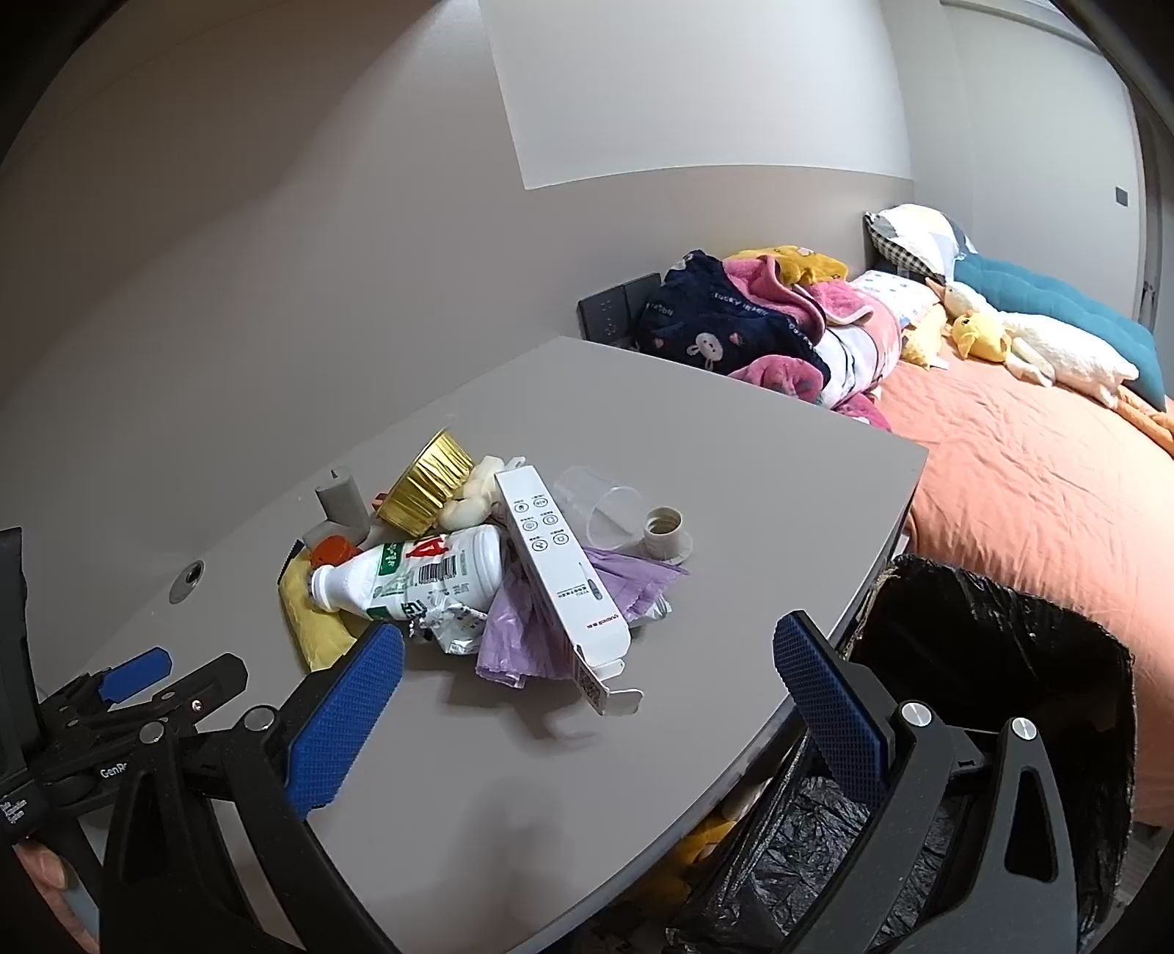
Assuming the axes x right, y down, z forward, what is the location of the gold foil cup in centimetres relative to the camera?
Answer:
(-9.2, -1.6, 27.5)
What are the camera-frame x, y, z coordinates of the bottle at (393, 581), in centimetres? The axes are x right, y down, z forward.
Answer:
(-12.0, 5.4, 25.6)
